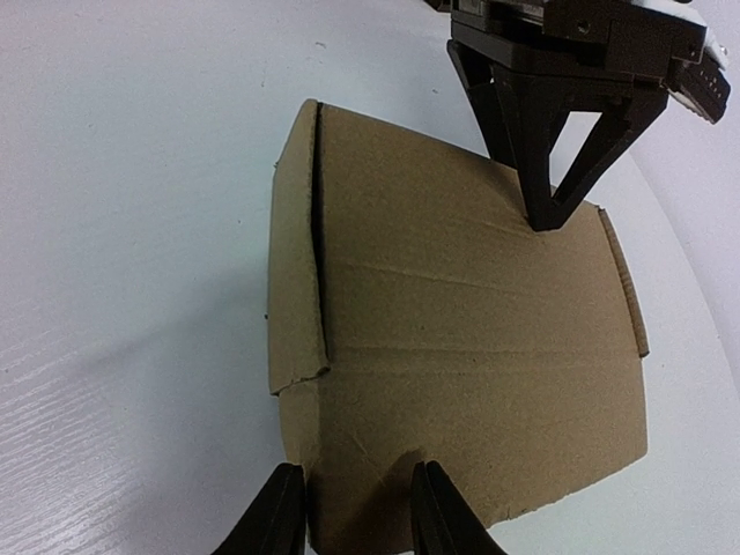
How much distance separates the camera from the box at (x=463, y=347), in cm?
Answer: Roughly 11.9 centimeters.
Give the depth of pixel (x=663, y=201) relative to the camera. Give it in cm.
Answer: Roughly 45.9 centimeters.
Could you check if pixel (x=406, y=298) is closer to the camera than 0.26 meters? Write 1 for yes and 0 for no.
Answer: 1
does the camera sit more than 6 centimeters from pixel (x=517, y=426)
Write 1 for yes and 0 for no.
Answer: 1
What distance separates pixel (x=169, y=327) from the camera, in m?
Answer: Roughly 0.129 meters.
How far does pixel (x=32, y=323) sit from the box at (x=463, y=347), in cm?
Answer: Roughly 14.6 centimeters.
